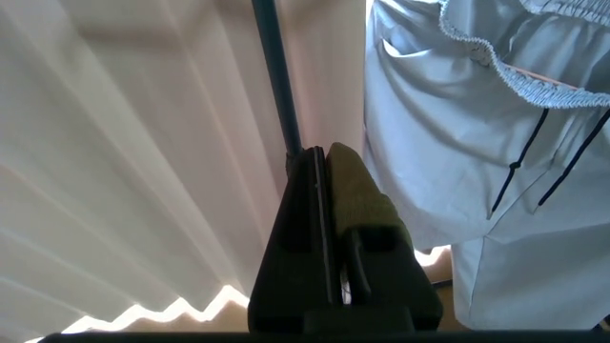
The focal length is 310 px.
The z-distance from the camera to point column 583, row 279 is 17 inches.
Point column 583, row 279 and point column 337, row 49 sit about 19 inches from each other.
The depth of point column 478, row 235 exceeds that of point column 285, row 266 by 17 inches.
